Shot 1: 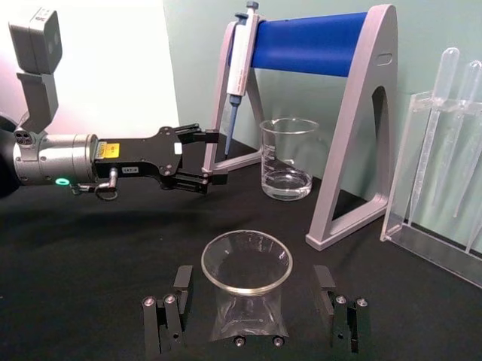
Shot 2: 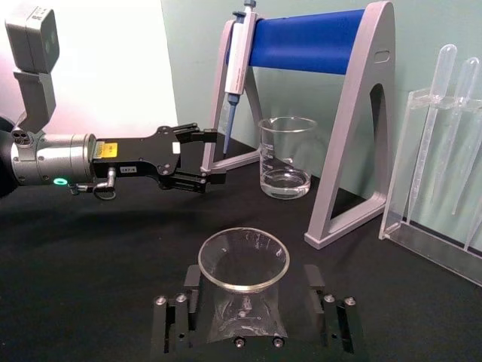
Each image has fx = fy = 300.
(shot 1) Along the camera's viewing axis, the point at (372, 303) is 29.7 centimetres out.
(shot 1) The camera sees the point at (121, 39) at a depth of 87.0 centimetres.
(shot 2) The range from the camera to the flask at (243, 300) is 14.1 centimetres.
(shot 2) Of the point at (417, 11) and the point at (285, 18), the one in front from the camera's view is the point at (417, 11).
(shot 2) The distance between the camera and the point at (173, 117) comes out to 104.5 centimetres.
